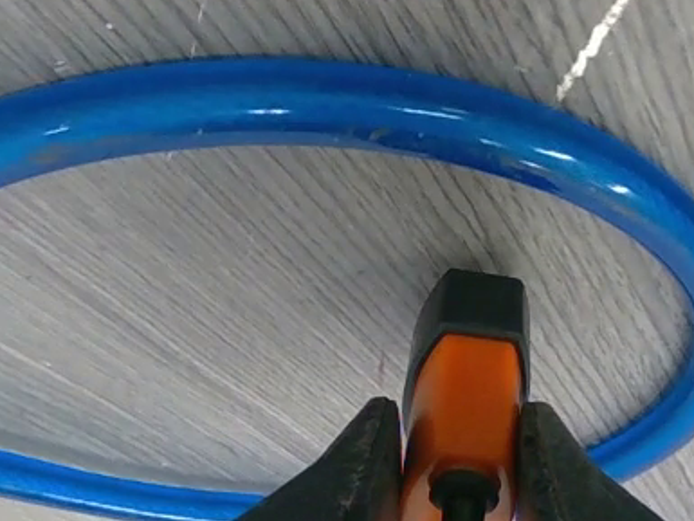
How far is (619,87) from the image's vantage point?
0.119 meters

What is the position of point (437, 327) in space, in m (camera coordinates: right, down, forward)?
(0.016, 0.012, 0.138)

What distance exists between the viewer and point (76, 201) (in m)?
0.153

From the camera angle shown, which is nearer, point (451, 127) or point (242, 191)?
point (451, 127)

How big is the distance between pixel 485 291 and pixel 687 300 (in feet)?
0.162

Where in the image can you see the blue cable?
(240, 92)

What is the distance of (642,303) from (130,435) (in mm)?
147

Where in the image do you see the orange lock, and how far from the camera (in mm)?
[462,410], 124 mm

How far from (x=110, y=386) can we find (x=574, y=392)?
11.8 centimetres

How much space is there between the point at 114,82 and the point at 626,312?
0.359 ft

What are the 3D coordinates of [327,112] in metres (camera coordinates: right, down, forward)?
(-0.002, -0.022, 0.119)

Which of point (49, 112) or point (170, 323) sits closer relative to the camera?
point (49, 112)

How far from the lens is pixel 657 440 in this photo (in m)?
0.190

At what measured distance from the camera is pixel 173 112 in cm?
12.0

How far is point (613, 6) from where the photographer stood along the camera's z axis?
109 millimetres

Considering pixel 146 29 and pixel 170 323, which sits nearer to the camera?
pixel 146 29

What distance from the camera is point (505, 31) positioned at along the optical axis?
0.375 feet

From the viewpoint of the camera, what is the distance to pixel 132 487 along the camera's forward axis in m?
0.239

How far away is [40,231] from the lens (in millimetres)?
161
